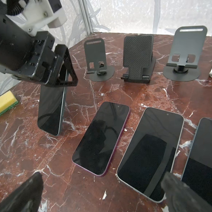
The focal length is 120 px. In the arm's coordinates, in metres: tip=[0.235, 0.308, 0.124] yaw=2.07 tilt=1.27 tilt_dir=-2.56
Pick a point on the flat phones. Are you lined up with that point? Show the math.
Flat phones: pixel (149, 149)
Where the gripper would land if it went straight down: (120, 205)
Error right in the picture: about 0.060 m
Error up in the picture: about 0.069 m
Picture right, in the arm's axes = (cos(yaw), sin(yaw)) = (cos(2.07), sin(2.07)) = (-0.479, 0.878)
Picture up, in the arm's axes = (-sin(yaw), cos(yaw)) = (-0.878, -0.479)
Move = error right * picture right + error up * picture up = 0.060 * (-0.479, 0.878) + 0.069 * (-0.878, -0.479) = (-0.089, 0.020) m
Target = tip + move = (0.235, 0.308) + (-0.089, 0.020) = (0.146, 0.328) m
Length of the move = sqrt((-0.089)^2 + 0.020^2) = 0.091 m
Lined up (within 0.02 m)? 0.091 >= 0.02, so no
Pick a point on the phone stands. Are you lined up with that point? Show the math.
Phone stands: pixel (138, 58)
Where the gripper would land if it went straight down: (120, 205)
Error right in the picture: about 0.086 m
Error up in the picture: about 0.260 m
Picture right, in the arm's axes = (cos(yaw), sin(yaw)) = (cos(2.07), sin(2.07)) = (-0.479, 0.878)
Picture up, in the arm's axes = (-sin(yaw), cos(yaw)) = (-0.878, -0.479)
Move = error right * picture right + error up * picture up = 0.086 * (-0.479, 0.878) + 0.260 * (-0.878, -0.479) = (-0.269, -0.049) m
Target = tip + move = (0.235, 0.308) + (-0.269, -0.049) = (-0.034, 0.259) m
Length of the move = sqrt((-0.269)^2 + (-0.049)^2) = 0.273 m
Lined up (within 0.02 m)? 0.273 >= 0.02, so no
